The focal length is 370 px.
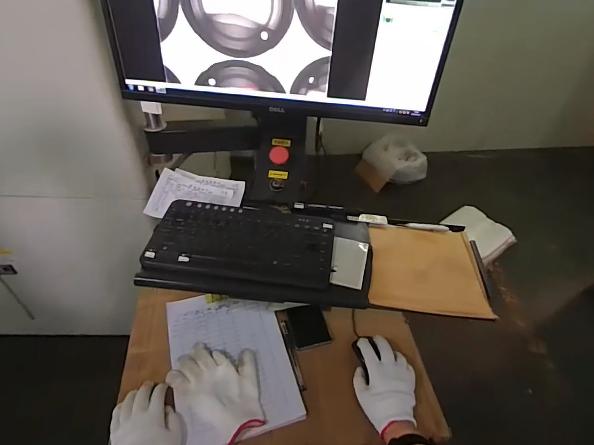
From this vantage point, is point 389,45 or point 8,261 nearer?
point 389,45

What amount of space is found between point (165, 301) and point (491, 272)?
1.457 m

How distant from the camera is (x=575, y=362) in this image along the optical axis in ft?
5.537

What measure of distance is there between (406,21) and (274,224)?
0.401 metres

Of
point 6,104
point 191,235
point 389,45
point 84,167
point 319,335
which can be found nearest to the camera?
point 389,45

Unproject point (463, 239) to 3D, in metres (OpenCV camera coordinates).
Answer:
(0.329, 0.034, 0.722)

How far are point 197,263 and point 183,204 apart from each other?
0.456 feet

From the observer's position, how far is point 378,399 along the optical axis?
626mm

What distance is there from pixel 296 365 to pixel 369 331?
16.1 cm

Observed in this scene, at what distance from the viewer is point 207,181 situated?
0.779 m

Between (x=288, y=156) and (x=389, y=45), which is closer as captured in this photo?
(x=389, y=45)

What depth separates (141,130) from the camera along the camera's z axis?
2.719 feet

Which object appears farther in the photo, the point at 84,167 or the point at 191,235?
the point at 84,167

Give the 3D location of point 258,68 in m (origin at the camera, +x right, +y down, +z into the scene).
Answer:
(-0.064, -0.260, 0.631)

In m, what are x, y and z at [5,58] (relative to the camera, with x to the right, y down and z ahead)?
(-0.615, -0.348, 0.810)

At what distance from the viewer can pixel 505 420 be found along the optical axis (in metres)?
1.332

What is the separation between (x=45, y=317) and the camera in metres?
1.186

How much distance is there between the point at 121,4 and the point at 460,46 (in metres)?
2.503

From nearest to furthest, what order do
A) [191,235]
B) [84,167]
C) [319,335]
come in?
[191,235], [319,335], [84,167]

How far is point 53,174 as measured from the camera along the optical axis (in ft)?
3.334

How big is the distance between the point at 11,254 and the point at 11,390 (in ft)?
3.202

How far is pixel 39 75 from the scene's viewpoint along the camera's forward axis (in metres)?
0.882

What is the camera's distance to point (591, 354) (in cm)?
161.9
